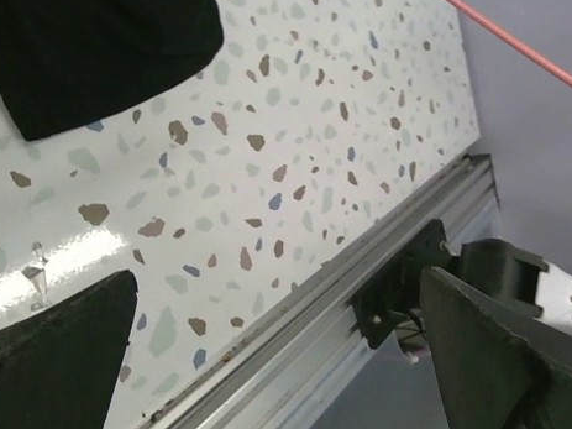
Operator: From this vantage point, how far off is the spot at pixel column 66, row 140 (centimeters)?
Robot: 30.7 cm from the camera.
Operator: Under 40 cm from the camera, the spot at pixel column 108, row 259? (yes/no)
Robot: yes
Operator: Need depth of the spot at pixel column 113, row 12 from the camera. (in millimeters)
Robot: Close to 285 mm.
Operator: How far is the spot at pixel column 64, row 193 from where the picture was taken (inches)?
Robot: Around 12.1 in.
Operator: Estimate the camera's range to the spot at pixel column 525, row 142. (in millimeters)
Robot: I'd say 711 mm.
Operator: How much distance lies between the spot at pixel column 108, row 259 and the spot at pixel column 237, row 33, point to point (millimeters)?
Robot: Best guess: 211 mm.
